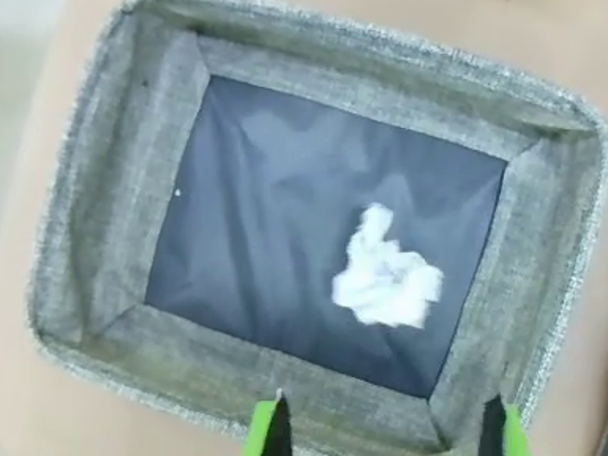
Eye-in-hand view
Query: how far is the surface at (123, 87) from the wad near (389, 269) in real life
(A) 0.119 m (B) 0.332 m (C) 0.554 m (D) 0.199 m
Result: (D)
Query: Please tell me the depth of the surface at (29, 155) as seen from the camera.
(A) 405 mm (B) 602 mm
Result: (A)
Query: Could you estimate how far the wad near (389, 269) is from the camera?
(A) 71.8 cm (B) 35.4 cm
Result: (B)
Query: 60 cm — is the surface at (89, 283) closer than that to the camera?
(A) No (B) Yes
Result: (B)
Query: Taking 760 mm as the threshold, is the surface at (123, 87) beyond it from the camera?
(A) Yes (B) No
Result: (B)
